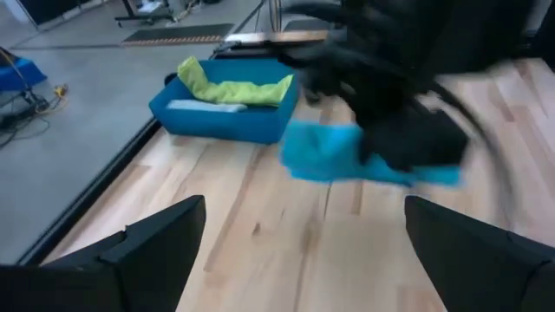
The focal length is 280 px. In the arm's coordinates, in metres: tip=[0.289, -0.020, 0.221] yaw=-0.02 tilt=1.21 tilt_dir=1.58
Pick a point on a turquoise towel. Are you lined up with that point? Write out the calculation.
Turquoise towel: pixel (318, 152)
Spot straight below the gripper: below the image
Gap right in the image ≈ 0.020 m
Gap up in the image ≈ 0.138 m
Image right, in the arm's axes = (cos(yaw), sin(yaw)) = (cos(-0.02), sin(-0.02)) = (1.000, -0.020)
Image up, in the arm's axes = (-sin(yaw), cos(yaw)) = (0.020, 1.000)
Move = gap right · image right + gap up · image up = 0.020 · (1.000, -0.020) + 0.138 · (0.020, 1.000) = (0.023, 0.138) m
New position = tip + move = (0.289, -0.020) + (0.023, 0.138) = (0.312, 0.118) m
Length of the move = √(0.023² + 0.138²) = 0.140 m
Lined up (within 0.02 m)? 0.140 ≥ 0.02, so no
